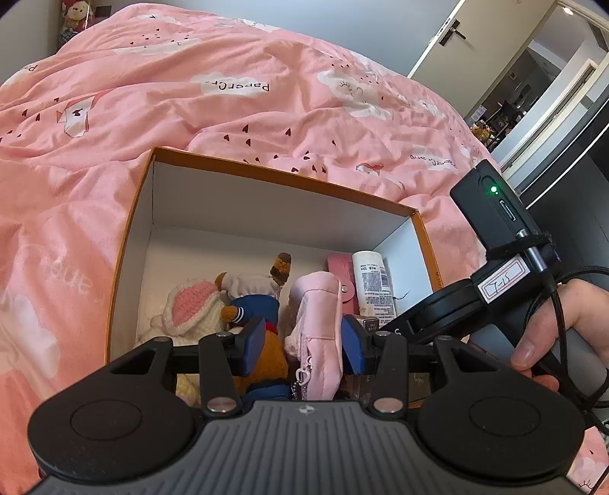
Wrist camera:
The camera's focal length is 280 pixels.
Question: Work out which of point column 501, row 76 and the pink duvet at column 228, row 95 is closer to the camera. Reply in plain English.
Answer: Looks like the pink duvet at column 228, row 95.

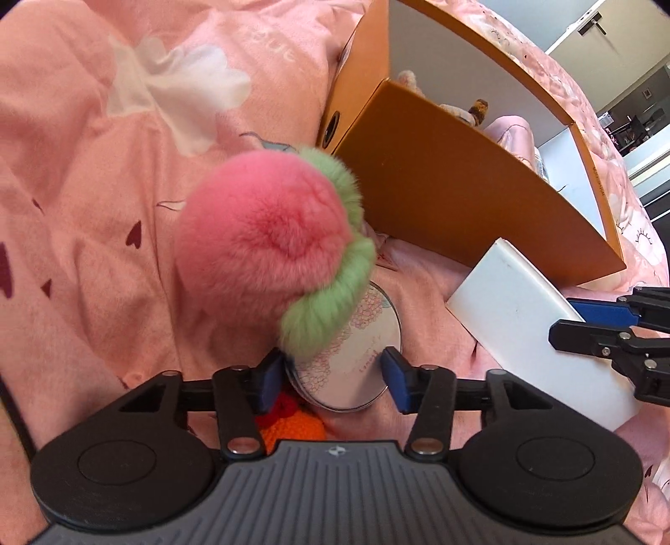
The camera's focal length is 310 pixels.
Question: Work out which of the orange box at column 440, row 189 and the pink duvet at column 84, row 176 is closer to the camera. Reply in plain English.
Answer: Looks like the pink duvet.

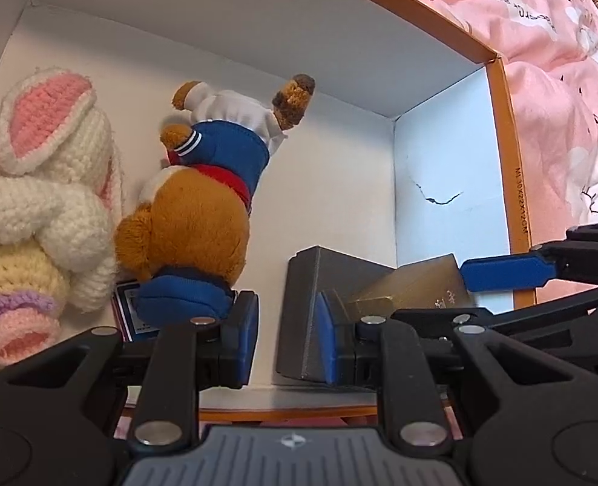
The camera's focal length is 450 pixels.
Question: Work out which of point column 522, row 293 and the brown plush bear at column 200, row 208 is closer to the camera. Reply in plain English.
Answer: Looks like the brown plush bear at column 200, row 208.

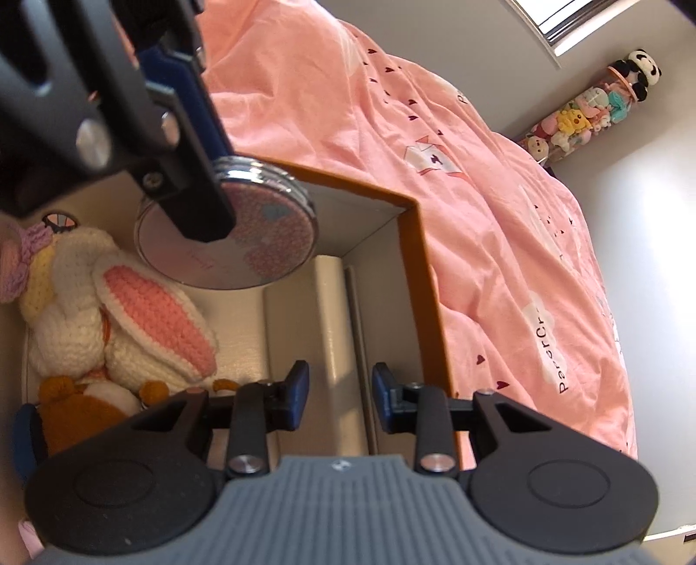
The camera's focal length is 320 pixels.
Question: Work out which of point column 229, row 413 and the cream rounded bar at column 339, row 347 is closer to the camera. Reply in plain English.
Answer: Looks like point column 229, row 413.

